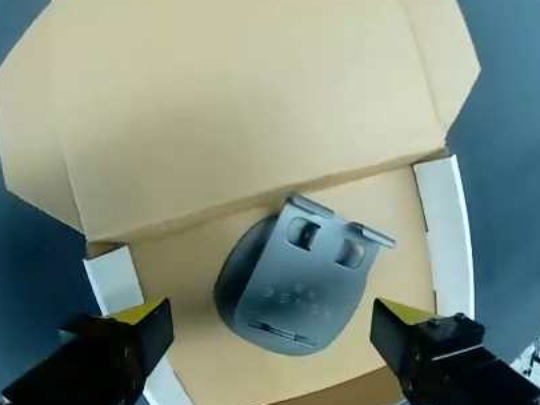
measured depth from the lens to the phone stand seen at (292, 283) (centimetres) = 14.5
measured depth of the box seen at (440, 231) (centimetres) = 16.2
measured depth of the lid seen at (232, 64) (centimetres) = 11.2
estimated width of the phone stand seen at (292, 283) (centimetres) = 7.9
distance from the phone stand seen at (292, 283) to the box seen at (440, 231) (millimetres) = 105
